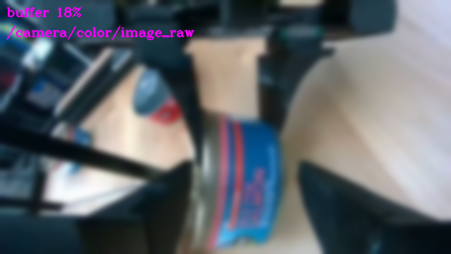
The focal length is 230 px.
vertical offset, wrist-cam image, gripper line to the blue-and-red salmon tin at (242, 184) 7mm down
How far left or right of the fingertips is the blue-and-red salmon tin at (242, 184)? 3mm left
